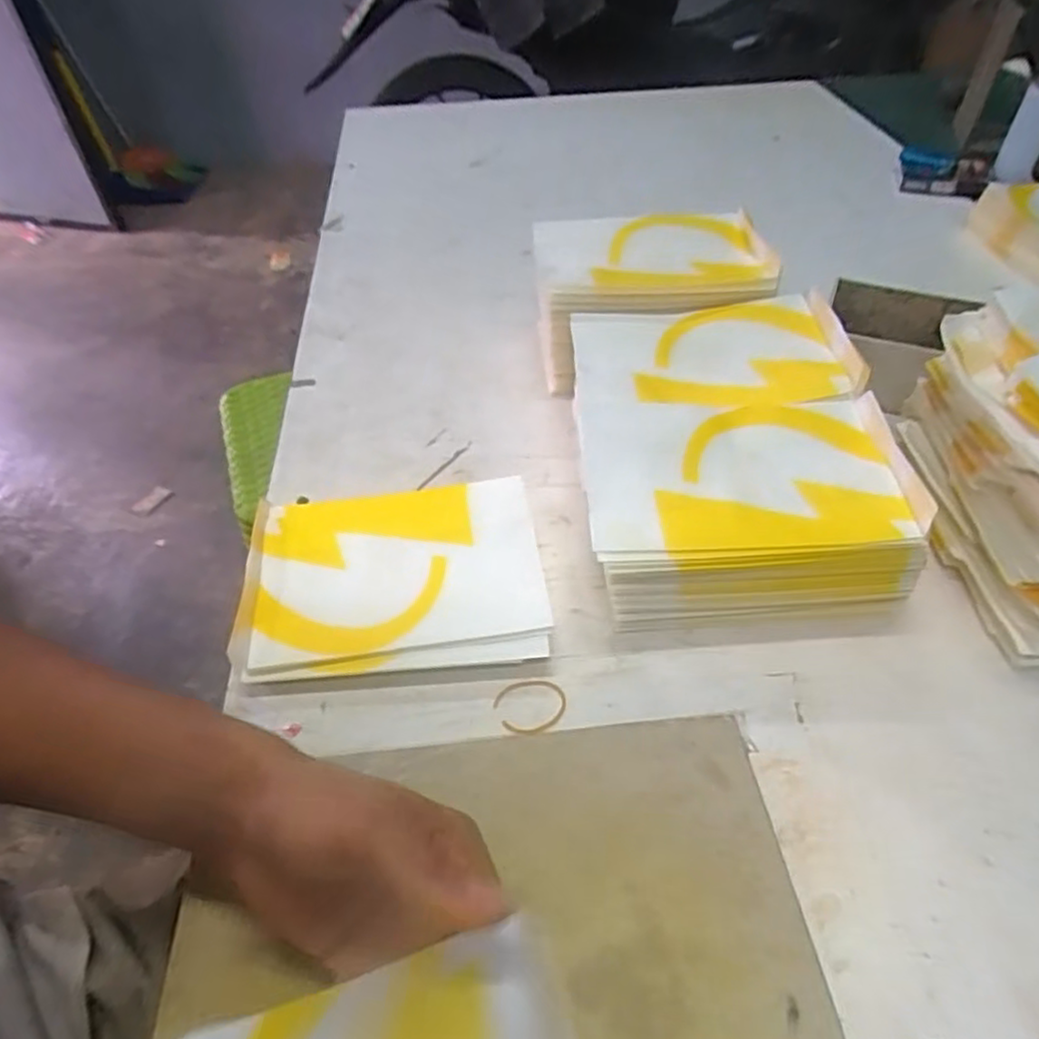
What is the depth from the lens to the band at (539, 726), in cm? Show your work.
Edges: (492, 706), (567, 706)
Physical span across the view ≈ 4.2 cm
Span in pixels = 567 - 492 = 75 px
Focal length ≈ 680 px
Depth = focal length · physical span / span in pixels = 680 · 4.2 / 75 = 38.1 cm
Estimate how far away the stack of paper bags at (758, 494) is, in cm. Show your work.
Edges: (591, 547), (936, 506)
Physical span across the view ≈ 21.4 cm
Span in pixels = √((936 - 591)² + (547 - 506)²) = 347 px
Depth = focal length · physical span / span in pixels = 680 · 21.4 / 347 = 41.9 cm
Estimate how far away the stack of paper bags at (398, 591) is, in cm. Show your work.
Edges: (240, 601), (545, 576)
Physical span across the view ≈ 19.4 cm
Span in pixels = √((545 - 240)² + (601 - 576)²) = 306 px
Depth = focal length · physical span / span in pixels = 680 · 19.4 / 306 = 43.1 cm
